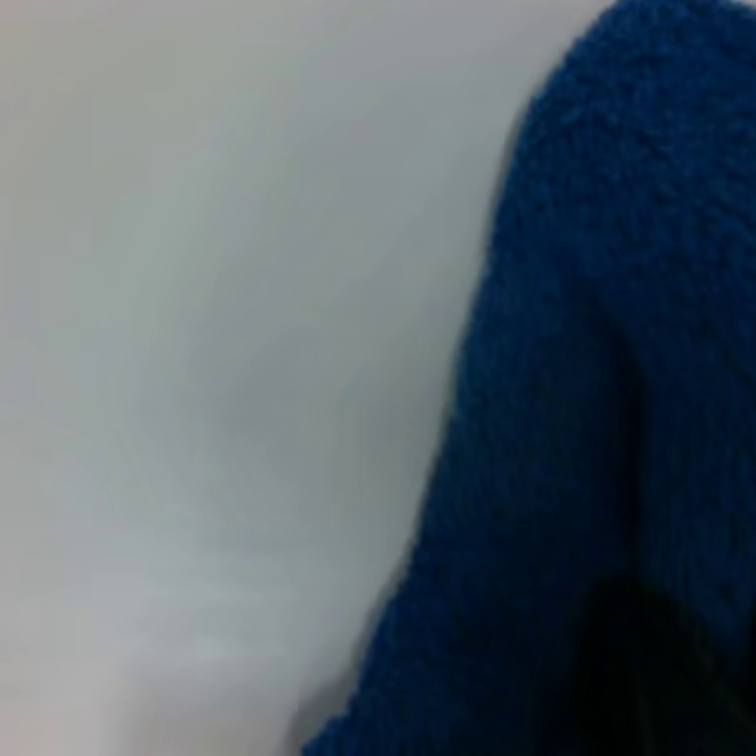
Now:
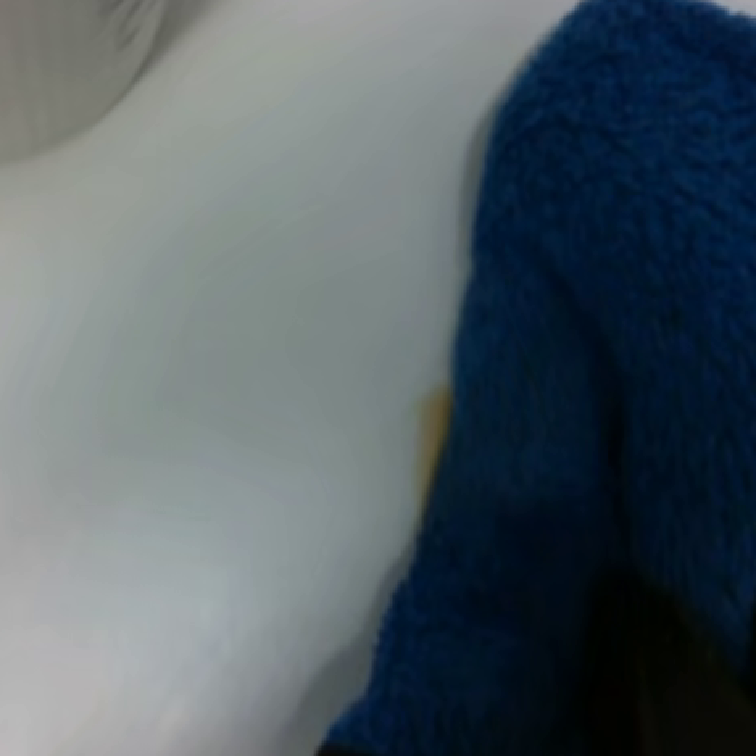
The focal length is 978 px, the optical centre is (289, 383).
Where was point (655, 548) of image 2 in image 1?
moved
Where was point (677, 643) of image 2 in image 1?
on the gripper
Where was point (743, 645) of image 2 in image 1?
on the gripper
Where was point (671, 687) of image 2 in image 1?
on the gripper
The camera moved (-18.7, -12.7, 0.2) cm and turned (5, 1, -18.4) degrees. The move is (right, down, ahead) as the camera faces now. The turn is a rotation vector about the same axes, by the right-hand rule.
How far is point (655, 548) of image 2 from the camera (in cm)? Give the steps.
In image 1: it moved, so can't triangulate
Estimated depth: about 12.1 cm
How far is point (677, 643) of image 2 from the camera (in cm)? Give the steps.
In image 1: it moves with the camera, so can't triangulate
Estimated depth: about 10.6 cm
